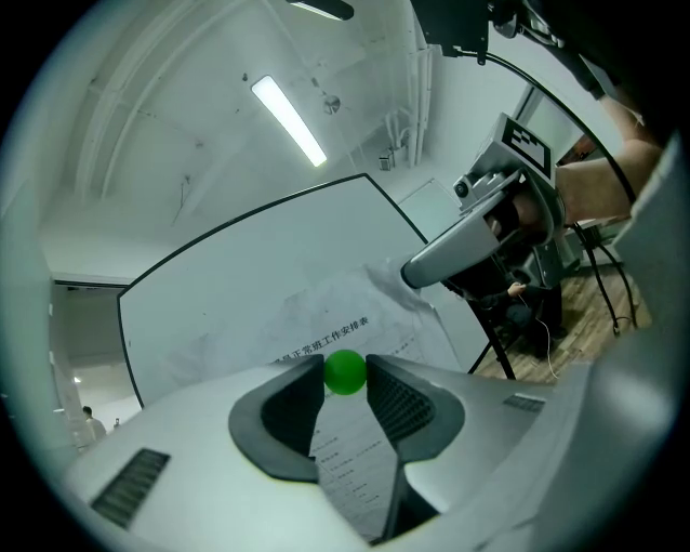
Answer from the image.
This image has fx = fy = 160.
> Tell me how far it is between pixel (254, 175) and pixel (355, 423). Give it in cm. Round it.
Roughly 291 centimeters in a straight line.
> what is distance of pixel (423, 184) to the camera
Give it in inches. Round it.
102 inches or so.
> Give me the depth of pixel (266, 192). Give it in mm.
Looks like 2418 millimeters.
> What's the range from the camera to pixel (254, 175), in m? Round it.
Approximately 2.05 meters.
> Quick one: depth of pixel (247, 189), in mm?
Approximately 2169 millimeters.
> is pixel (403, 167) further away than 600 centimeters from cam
no
